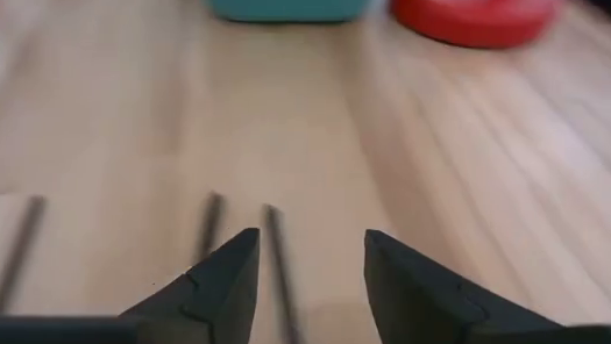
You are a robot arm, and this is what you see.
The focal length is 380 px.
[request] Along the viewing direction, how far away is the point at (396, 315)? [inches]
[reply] 3.3 in
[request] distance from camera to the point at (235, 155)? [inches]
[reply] 9.0 in
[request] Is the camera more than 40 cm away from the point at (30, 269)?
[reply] no
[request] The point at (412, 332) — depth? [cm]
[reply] 7.5 cm
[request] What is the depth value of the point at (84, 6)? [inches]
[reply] 13.7 in
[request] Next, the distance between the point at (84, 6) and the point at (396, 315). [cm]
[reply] 40.0 cm
